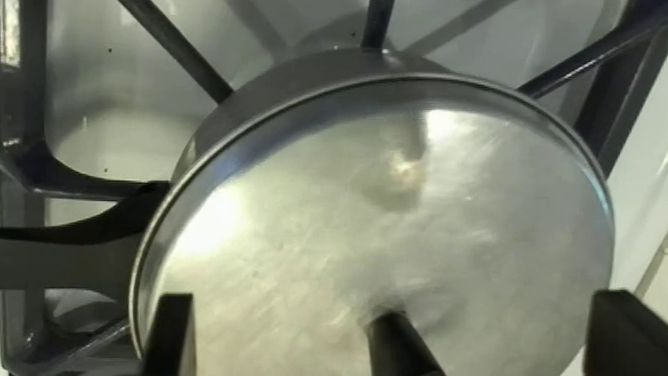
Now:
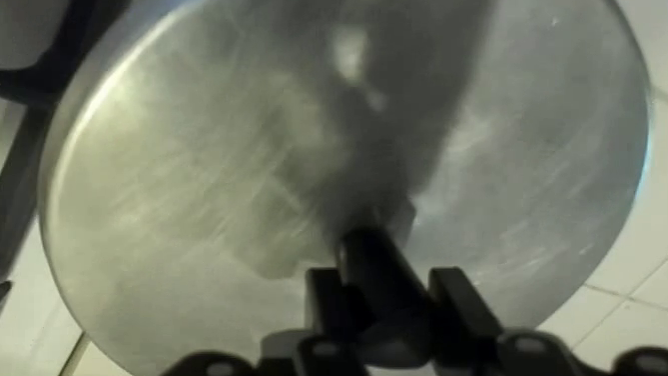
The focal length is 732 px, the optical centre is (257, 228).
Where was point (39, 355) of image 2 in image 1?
out of view
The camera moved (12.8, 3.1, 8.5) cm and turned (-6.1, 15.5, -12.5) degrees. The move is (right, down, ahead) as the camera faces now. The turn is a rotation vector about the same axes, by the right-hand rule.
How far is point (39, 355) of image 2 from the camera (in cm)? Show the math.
Same point in image 1: out of view, so can't triangulate
Estimated depth ≈ 38.9 cm
